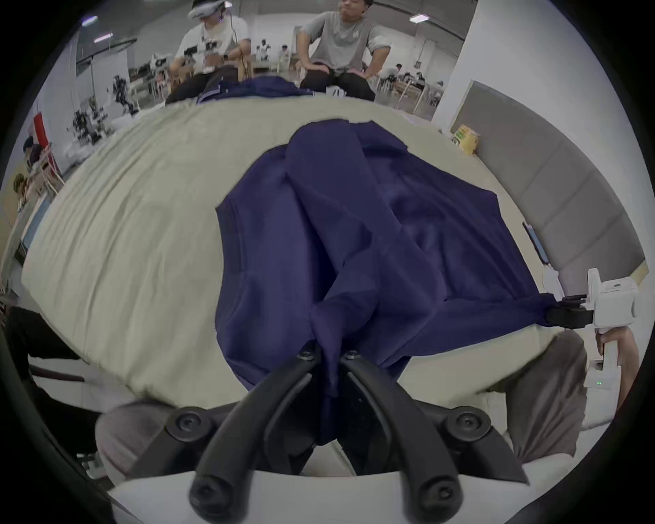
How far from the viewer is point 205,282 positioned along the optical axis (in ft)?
0.596

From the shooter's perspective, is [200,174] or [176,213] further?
[200,174]

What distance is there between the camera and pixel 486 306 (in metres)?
0.203

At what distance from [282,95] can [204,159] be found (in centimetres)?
57.1

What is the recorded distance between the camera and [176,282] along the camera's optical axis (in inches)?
6.85

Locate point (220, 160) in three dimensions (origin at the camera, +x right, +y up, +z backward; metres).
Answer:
(-0.200, 0.190, -0.292)

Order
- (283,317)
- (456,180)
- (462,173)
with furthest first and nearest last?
1. (462,173)
2. (456,180)
3. (283,317)

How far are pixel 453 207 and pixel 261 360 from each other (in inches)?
14.41

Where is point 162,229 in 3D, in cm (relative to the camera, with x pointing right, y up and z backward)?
(-23.1, 4.7, -20.3)

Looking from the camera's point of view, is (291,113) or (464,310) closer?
(464,310)

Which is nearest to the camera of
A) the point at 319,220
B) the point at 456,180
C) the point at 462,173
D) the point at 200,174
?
the point at 319,220

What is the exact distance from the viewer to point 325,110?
1.690 feet

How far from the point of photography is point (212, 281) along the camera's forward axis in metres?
0.184

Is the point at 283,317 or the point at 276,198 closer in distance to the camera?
the point at 283,317

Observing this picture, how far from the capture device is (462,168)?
0.485m

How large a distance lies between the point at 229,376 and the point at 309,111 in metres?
0.676

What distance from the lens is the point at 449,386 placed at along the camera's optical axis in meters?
0.165

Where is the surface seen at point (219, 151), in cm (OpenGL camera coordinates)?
(-21.6, 22.1, -30.7)

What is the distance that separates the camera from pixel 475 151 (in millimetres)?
663

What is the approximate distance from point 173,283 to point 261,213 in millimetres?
133

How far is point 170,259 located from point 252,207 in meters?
0.122

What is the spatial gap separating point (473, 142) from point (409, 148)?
0.484 m

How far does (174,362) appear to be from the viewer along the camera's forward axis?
0.133 metres
